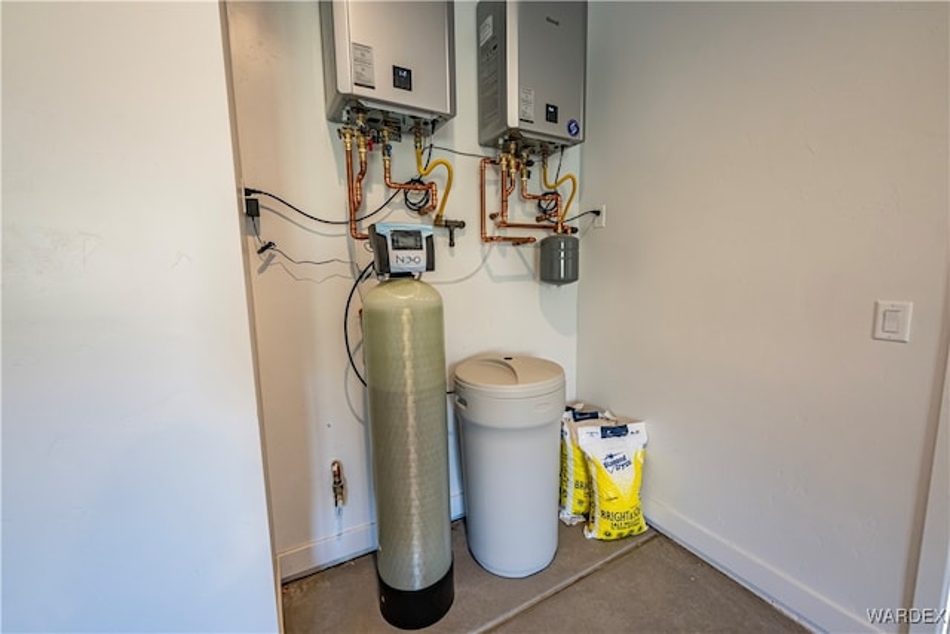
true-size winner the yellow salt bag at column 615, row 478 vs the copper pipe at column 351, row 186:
the yellow salt bag
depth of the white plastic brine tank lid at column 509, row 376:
1.90 m
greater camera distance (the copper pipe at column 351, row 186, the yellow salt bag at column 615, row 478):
the yellow salt bag
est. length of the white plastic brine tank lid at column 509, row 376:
0.44 m
